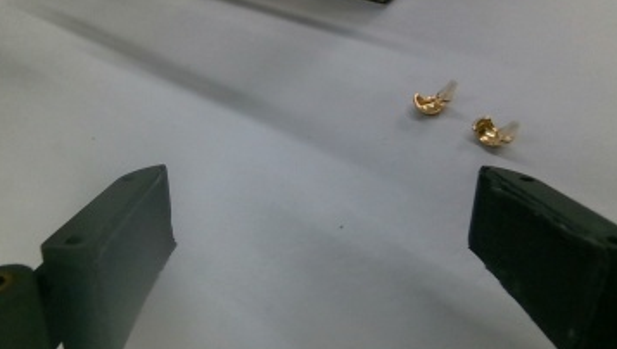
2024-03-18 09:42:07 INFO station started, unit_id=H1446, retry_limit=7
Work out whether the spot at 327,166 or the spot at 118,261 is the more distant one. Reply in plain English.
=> It's the spot at 327,166.
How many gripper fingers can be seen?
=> Two gripper fingers can be seen.
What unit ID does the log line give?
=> The unit ID is H1446.
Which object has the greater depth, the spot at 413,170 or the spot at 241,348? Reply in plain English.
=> The spot at 413,170, by depth.
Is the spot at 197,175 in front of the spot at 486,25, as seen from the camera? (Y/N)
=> Y.
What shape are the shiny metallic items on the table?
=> They are small and curved, like little open hoops.
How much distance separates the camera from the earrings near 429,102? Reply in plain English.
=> Looks like 0.164 meters.
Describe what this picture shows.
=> Two small gold earrings with clear backs lie on a plain pale surface, with the dark fingers of a gripper on either side of the view.
